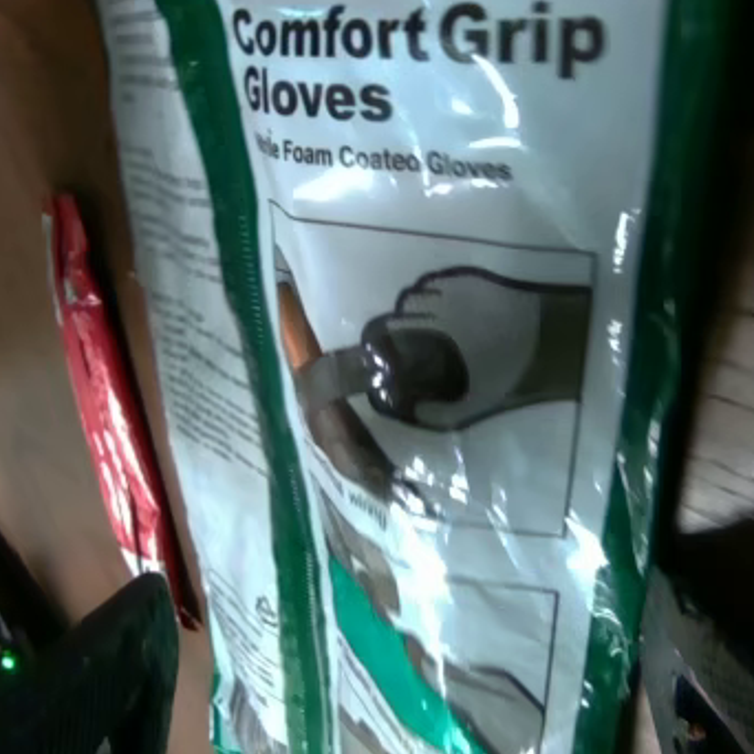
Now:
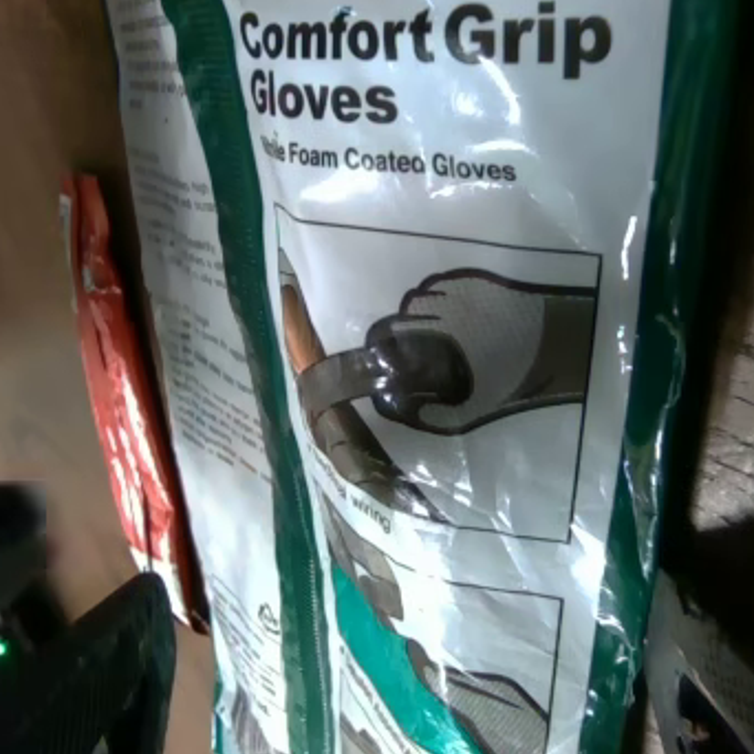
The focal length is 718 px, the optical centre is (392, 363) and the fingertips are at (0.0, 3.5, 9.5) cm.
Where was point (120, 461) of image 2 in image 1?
[107, 465]
